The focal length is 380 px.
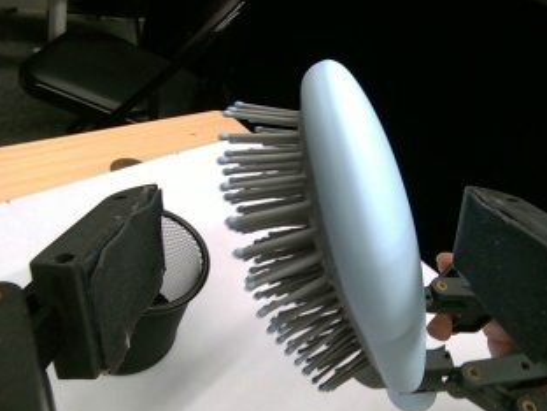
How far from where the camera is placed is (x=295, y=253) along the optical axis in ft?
0.309

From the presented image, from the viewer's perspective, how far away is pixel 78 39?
1073 millimetres

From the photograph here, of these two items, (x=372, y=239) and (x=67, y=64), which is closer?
(x=372, y=239)

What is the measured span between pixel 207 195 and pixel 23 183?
0.196m

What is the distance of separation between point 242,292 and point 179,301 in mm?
152

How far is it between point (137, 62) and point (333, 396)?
1064mm

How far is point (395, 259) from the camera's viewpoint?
0.082m

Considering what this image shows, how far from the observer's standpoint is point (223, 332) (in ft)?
1.148

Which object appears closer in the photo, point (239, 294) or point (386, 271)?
point (386, 271)

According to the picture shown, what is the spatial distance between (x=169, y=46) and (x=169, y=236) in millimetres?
1208

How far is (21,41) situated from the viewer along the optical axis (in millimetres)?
1729

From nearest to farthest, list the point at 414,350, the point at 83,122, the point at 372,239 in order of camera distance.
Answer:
1. the point at 372,239
2. the point at 414,350
3. the point at 83,122

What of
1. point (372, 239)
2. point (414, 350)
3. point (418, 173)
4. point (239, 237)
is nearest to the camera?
point (372, 239)

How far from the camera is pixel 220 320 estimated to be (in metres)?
0.359

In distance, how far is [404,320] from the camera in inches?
3.54

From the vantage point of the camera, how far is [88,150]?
1.603 feet

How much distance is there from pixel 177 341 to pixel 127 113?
2.322 feet

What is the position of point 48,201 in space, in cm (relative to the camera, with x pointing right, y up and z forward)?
(-22.2, 0.4, 38.1)

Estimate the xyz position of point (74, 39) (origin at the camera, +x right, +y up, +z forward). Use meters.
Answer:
(-0.550, 0.459, 1.065)

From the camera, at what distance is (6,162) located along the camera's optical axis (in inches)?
16.62

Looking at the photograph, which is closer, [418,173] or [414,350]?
[414,350]

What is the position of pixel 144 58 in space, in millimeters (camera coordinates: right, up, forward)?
(-381, 435, 1140)

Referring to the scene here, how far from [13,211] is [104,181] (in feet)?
0.308
